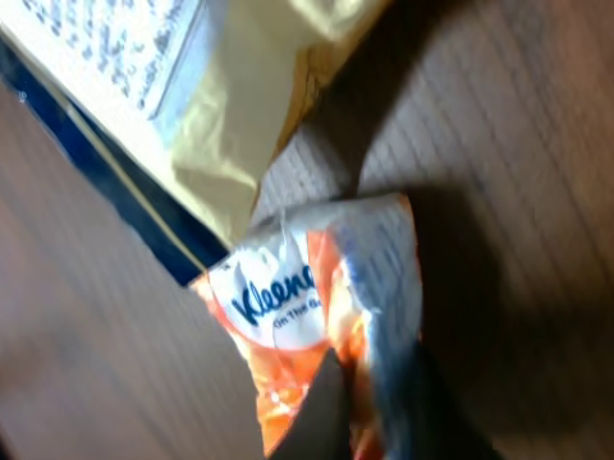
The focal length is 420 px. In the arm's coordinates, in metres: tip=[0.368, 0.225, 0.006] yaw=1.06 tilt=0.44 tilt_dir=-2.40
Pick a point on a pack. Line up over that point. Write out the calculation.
Pack: at (296, 313)
Going straight down, the gripper lands at: (391, 343)
Gap right in the picture ≈ -0.014 m
Gap up in the picture ≈ 0.016 m
Picture right, in the arm's axes = (cos(yaw), sin(yaw)) = (cos(1.06), sin(1.06)) = (0.489, 0.872)
Picture up, in the arm's axes = (-sin(yaw), cos(yaw)) = (-0.872, 0.489)
Move = gap right × picture right + gap up × picture up = -0.014 × (0.489, 0.872) + 0.016 × (-0.872, 0.489) = (-0.021, -0.004) m
New position = tip + move = (0.368, 0.225) + (-0.021, -0.004) = (0.347, 0.221) m
Length of the move = √((-0.021)² + (-0.004)²) = 0.021 m
Lined up before the move (within 0.02 m)? 0.021 ≥ 0.02, so no
